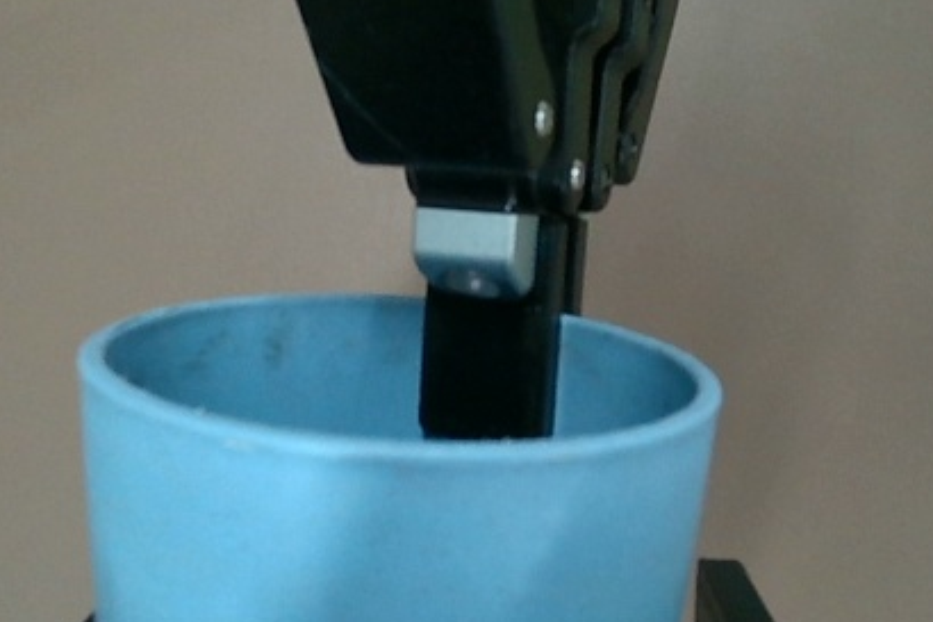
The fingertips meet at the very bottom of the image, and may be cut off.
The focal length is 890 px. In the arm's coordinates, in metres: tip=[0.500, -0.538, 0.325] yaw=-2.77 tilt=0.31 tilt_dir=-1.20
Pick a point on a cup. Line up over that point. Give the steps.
Cup: at (381, 570)
Going straight down, the gripper lands at: (443, 614)
Gap right in the picture ≈ -0.002 m
Gap up in the picture ≈ 0.015 m
Picture right, in the arm's axes = (cos(yaw), sin(yaw)) = (cos(-2.77), sin(-2.77)) = (-0.932, -0.363)
Picture up, in the arm's axes = (-sin(yaw), cos(yaw)) = (0.363, -0.932)
Move = gap right × picture right + gap up × picture up = -0.002 × (-0.932, -0.363) + 0.015 × (0.363, -0.932) = (0.007, -0.013) m
New position = tip + move = (0.500, -0.538) + (0.007, -0.013) = (0.507, -0.551) m
Distance to move = √(0.007² + (-0.013)²) = 0.015 m
Lined up before moving (within 0.02 m)? 0.015 < 0.02, so yes
